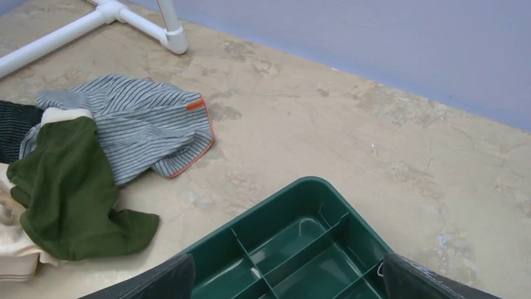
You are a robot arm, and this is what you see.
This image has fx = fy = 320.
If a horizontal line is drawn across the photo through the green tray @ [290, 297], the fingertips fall above it.
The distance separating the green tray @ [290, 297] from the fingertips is 25.2 centimeters.
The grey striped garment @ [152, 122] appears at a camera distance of 50.1 centimeters.
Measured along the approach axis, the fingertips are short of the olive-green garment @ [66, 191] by 19.5 centimeters.
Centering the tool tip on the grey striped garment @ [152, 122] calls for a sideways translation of 21.2 centimeters left.
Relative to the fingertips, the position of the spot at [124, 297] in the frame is lower.
